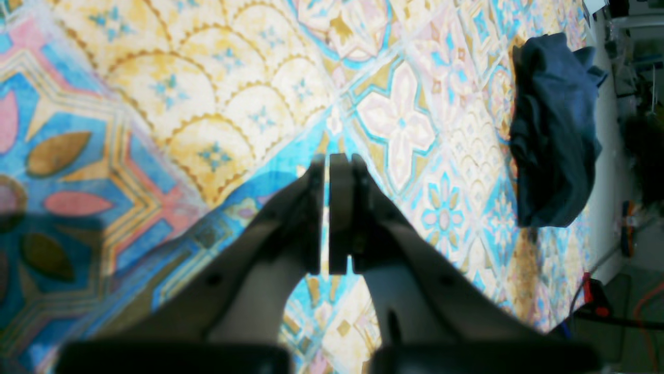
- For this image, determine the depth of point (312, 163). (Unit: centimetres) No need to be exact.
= 11
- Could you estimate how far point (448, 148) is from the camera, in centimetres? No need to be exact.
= 23
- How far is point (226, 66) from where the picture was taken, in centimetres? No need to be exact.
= 12
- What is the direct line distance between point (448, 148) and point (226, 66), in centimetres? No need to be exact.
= 18
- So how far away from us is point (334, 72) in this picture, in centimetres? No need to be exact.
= 16
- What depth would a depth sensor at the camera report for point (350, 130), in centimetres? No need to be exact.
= 16
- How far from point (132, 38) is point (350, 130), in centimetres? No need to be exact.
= 11
